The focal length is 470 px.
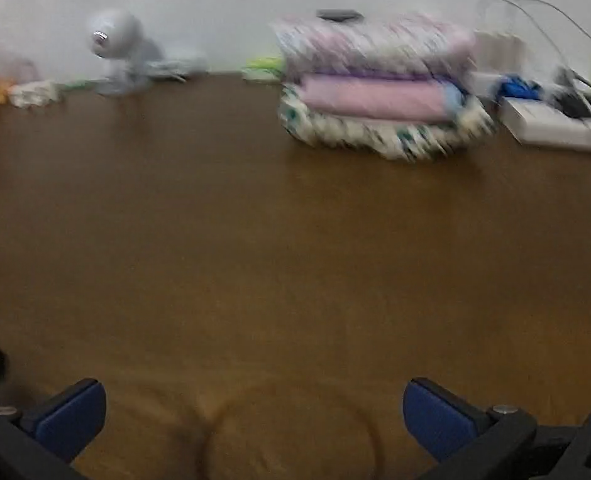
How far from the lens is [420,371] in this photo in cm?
21.8

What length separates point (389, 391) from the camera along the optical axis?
0.209 meters

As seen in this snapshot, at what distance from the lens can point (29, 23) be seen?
64.2 centimetres

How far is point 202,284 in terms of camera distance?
280 millimetres

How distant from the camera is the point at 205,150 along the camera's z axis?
0.462 meters

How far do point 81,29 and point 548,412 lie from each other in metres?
0.760

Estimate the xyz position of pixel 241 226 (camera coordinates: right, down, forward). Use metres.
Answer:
(-0.039, -0.010, 0.334)

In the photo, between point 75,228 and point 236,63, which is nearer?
point 75,228

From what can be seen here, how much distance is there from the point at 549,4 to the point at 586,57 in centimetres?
7.9

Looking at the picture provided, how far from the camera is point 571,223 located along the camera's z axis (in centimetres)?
33.0

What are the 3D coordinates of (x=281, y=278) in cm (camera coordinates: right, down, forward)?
(-0.9, 2.3, 28.3)

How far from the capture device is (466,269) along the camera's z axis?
11.25 inches

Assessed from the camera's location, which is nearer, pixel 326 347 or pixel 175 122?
pixel 326 347

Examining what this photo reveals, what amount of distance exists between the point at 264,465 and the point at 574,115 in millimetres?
491

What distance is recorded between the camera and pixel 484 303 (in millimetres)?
258

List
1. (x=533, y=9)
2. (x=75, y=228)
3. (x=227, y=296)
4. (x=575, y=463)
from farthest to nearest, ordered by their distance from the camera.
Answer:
(x=533, y=9) → (x=75, y=228) → (x=227, y=296) → (x=575, y=463)

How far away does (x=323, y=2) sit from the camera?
543mm

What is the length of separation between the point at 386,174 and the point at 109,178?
0.842 ft

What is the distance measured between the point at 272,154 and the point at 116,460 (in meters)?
0.328

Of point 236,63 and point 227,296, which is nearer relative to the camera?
point 227,296

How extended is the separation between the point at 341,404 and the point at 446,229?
171 mm

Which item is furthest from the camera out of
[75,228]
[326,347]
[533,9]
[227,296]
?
[533,9]

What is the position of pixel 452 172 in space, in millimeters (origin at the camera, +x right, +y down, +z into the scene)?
(142, -62, 403)
